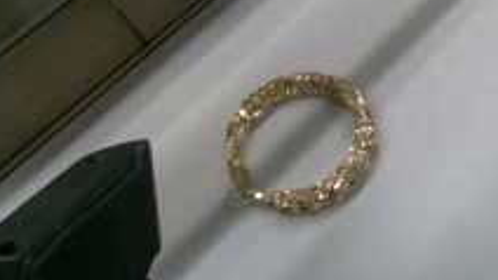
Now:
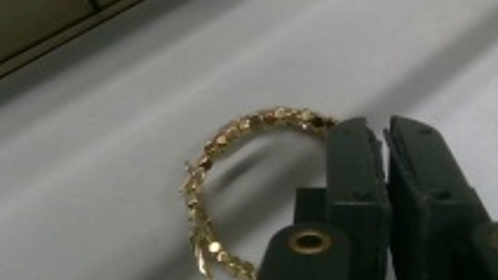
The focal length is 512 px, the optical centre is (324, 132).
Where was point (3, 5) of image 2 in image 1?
[78, 52]
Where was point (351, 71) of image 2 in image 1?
[341, 45]
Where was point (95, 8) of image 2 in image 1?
[144, 43]
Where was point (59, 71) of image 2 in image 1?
[126, 94]
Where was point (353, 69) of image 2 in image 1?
[343, 43]
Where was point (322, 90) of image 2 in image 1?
[319, 65]
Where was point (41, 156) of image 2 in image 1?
hidden
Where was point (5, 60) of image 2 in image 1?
[88, 93]
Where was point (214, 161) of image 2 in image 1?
[241, 134]
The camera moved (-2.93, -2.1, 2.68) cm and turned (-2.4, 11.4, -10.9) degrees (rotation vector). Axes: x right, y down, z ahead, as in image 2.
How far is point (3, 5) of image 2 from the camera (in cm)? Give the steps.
Same point in image 1: (78, 52)
Lens distortion: small
Without the rotation = (78, 52) rotated by (2.4, -11.4, 10.9) degrees = (-40, -44)
Parallax in y = -44 - 5 = -49 px
Pixels from centre = -44 - 132 = -176 px
Depth = (focal length × move down - pixels from centre × move ahead) / parallax = (512 × (-2.1) - (-176) × 2.68) / (-49) = (-1075.2 - (-471.68)) / (-49) = -603.52 / (-49) = 12.3 cm
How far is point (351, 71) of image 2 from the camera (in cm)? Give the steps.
Same point in image 1: (341, 45)
Lens distortion: small
Without the rotation = (341, 45) rotated by (2.4, -11.4, 10.9) degrees = (257, 17)
Parallax in x = 257 - 351 = -94 px
Pixels from centre = 257 - 324 = -67 px
Depth = (focal length × move right - pixels from centre × move ahead) / parallax = (512 × (-2.93) - (-67) × 2.68) / (-94) = (-1500.16 - (-179.56)) / (-94) = -1320.6 / (-94) = 14.0 cm
